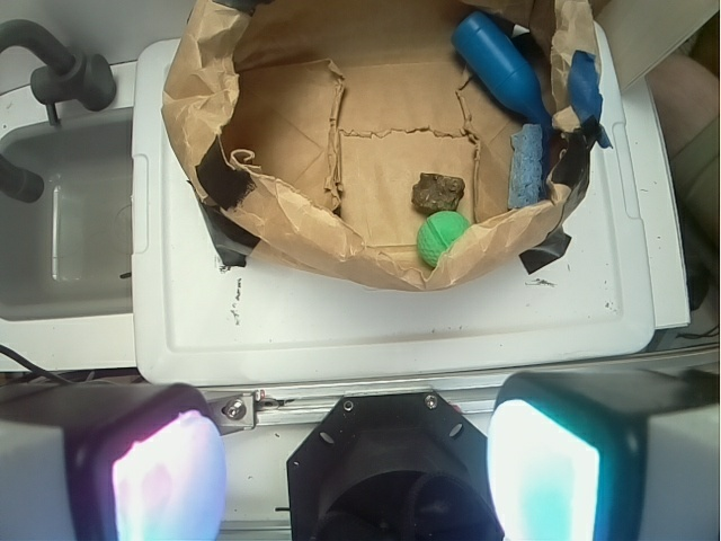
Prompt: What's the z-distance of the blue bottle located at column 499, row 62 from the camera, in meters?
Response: 0.267 m

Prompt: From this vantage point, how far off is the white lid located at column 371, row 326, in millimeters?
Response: 286 mm

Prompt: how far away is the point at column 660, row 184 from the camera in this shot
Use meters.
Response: 0.295 m

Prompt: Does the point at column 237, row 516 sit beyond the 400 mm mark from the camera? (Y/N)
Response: N

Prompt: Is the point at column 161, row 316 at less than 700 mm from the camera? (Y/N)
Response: Y

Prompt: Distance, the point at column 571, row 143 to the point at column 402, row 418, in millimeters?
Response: 204 mm

